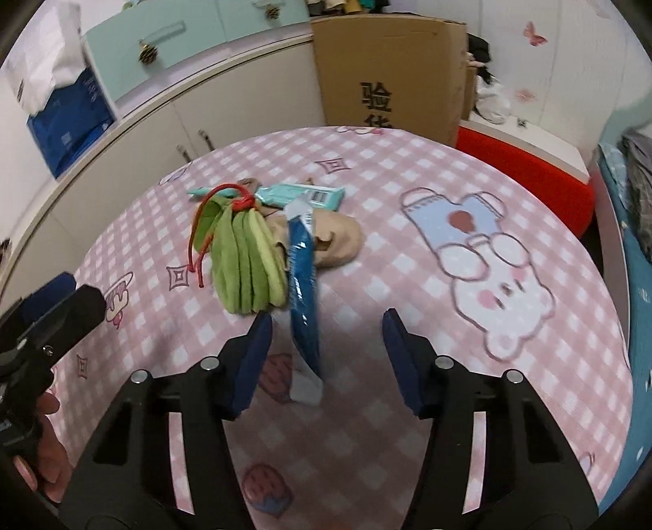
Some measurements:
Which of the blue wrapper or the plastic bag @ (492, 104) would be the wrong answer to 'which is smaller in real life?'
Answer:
the plastic bag
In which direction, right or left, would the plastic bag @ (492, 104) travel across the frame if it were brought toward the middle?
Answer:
left
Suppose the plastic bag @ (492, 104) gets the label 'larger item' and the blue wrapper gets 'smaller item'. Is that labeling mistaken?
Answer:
no
